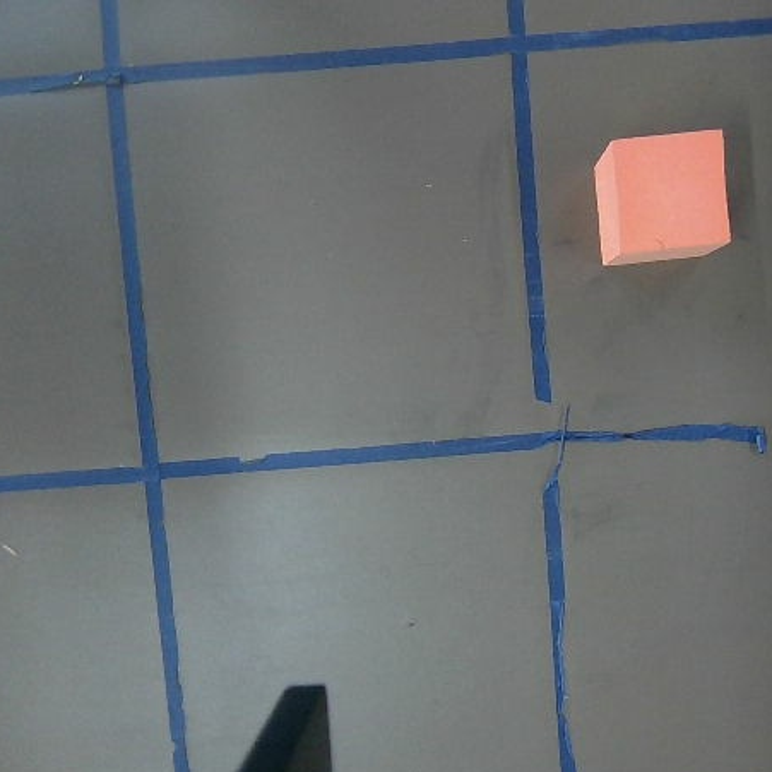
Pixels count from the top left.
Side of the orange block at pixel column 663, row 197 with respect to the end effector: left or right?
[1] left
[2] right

2

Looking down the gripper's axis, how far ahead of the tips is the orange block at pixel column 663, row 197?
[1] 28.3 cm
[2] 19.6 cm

1

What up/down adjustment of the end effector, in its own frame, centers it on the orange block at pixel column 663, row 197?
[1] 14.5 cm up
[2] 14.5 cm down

1

